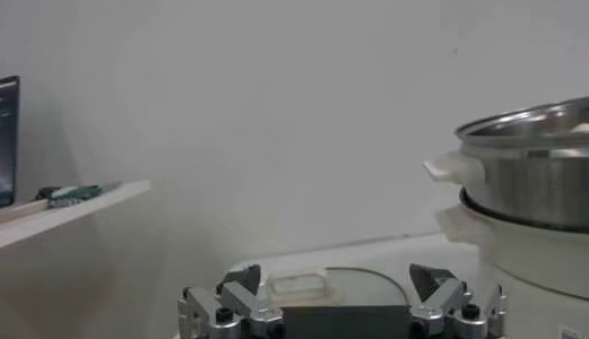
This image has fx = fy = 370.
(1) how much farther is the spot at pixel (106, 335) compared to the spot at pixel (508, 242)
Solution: 576 millimetres.
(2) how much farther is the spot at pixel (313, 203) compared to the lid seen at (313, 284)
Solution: 178 millimetres.
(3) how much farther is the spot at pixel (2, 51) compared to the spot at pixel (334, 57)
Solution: 117 millimetres.
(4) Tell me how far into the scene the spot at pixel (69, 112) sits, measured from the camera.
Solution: 788 millimetres.
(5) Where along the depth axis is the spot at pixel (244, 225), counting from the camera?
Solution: 765 millimetres.
